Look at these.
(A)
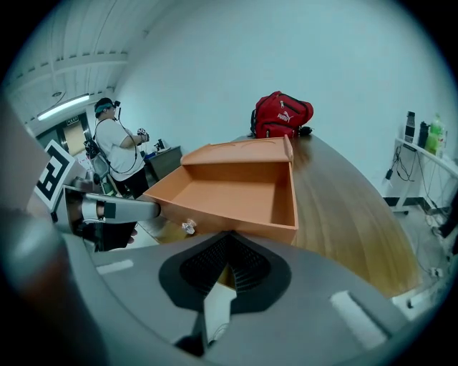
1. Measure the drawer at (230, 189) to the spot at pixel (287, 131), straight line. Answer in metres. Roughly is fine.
0.57
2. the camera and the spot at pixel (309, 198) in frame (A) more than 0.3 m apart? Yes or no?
no
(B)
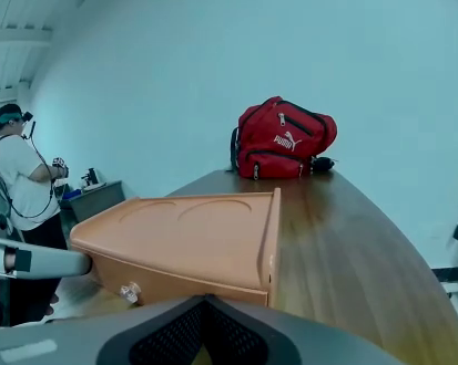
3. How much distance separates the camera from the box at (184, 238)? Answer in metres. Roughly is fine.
0.13
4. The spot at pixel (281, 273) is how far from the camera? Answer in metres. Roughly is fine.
0.17
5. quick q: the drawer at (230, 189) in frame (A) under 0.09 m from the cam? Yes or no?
no
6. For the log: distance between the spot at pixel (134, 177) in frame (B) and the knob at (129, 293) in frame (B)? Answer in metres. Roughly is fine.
1.24
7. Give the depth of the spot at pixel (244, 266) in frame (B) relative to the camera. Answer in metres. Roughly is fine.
0.10
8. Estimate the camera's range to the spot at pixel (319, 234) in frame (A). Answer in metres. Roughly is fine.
0.10
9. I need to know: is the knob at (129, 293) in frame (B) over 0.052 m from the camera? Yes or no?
yes
